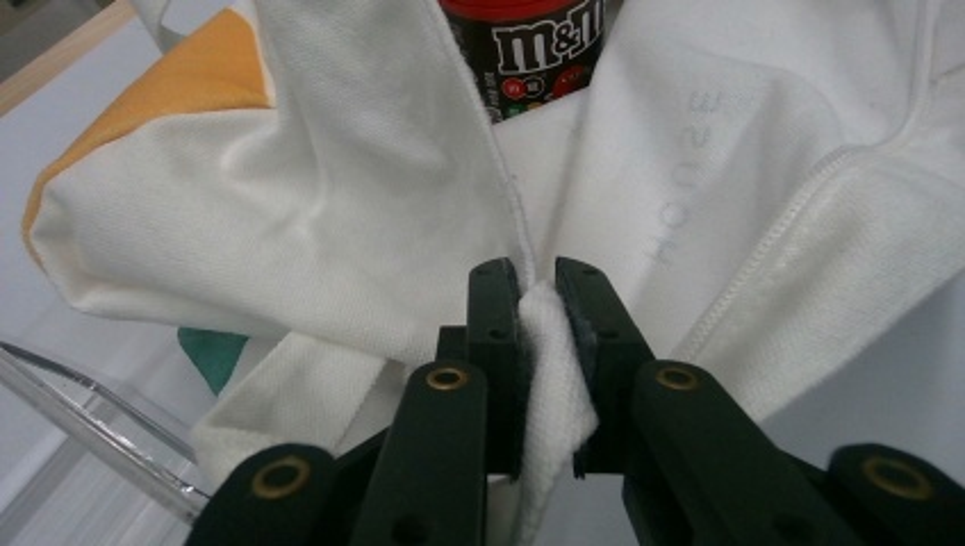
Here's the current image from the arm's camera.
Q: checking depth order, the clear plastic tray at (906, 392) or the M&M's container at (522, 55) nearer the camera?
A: The closer one is the clear plastic tray.
